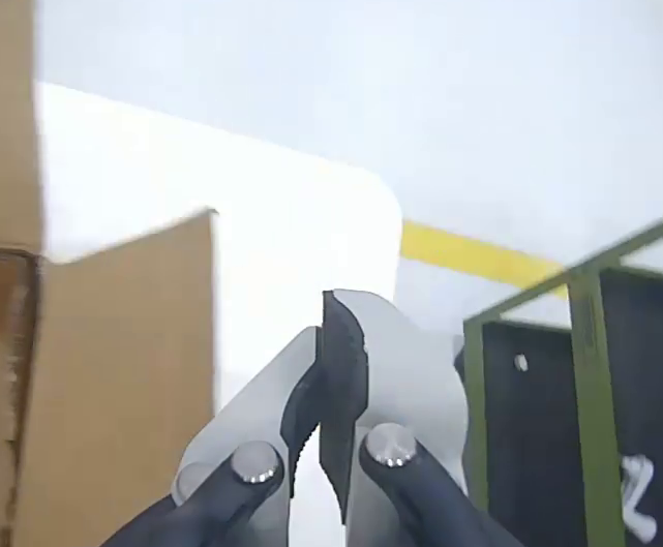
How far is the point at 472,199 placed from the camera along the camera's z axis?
1.34m

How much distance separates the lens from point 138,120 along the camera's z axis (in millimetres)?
464

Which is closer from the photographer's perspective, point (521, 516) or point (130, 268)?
point (130, 268)

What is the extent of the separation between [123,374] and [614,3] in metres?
2.21

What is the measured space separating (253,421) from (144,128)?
0.43 meters

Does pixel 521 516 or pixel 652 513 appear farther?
pixel 521 516

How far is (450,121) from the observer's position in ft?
4.64

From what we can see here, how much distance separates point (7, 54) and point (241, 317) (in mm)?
252

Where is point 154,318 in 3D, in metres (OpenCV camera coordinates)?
(-0.069, 0.018, 0.190)

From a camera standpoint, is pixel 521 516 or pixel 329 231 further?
pixel 521 516

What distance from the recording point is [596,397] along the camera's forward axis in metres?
0.70

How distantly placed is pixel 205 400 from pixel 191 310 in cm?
3.4

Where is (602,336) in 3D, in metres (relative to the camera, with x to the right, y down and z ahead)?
(0.396, 0.093, 0.712)

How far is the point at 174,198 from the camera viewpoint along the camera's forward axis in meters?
0.45

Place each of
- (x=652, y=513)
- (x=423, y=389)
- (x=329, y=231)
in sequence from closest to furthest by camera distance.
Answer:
(x=423, y=389)
(x=329, y=231)
(x=652, y=513)

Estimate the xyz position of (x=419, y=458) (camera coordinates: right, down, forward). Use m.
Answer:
(0.014, 0.031, 0.080)

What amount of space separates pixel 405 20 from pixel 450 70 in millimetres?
197

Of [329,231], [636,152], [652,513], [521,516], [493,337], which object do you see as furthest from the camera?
[636,152]

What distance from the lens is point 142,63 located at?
3.977ft

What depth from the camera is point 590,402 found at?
705mm

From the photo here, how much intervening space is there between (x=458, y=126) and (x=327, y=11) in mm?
477

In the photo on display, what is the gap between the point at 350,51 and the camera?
1.40 m

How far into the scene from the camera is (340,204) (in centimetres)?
48.9
